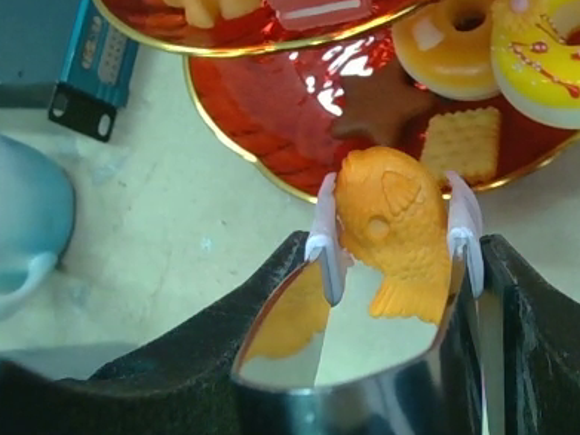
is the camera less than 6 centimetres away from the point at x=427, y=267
Nope
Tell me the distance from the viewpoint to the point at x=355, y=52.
That's 30.5 centimetres.
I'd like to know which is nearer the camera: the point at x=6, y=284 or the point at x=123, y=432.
Going with the point at x=123, y=432.
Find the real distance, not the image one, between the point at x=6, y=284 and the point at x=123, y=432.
~31.9 centimetres
